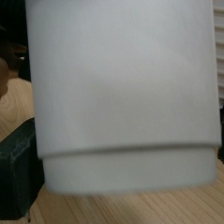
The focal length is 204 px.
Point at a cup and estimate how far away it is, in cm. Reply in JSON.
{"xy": [122, 94], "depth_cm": 5.6}
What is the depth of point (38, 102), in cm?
6.6
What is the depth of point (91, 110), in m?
0.057
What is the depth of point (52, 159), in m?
0.062
